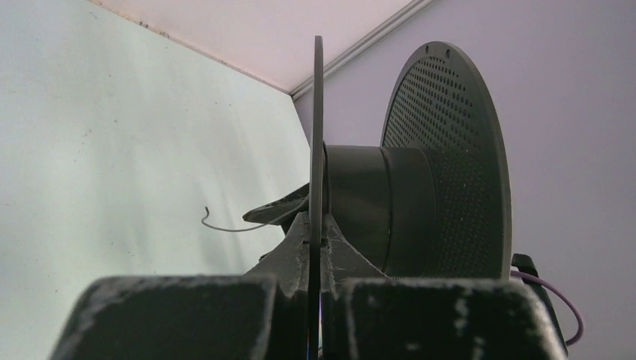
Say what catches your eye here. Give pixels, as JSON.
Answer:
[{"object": "thin black wire", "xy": [229, 230]}]

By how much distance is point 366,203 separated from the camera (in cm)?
16.0

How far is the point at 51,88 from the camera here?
17.56 inches

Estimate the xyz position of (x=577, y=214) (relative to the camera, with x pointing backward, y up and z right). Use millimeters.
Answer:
(-686, -73, 551)

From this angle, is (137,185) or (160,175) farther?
(160,175)

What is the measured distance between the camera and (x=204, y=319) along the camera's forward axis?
32 millimetres

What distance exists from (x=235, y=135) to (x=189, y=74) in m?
0.162

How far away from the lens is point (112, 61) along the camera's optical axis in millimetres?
552

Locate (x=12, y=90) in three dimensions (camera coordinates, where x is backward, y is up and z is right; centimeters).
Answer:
(-40.7, 11.4, -39.2)

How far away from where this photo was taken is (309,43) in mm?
903

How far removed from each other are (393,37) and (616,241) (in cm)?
73.0

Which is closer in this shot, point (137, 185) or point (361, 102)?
point (137, 185)

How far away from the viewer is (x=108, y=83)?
52.4 cm

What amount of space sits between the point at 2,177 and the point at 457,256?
474 millimetres

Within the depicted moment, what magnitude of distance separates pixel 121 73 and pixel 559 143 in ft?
2.935

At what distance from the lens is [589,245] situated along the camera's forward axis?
673 millimetres

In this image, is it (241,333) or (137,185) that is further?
(137,185)

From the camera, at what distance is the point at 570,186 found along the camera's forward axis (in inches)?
27.32
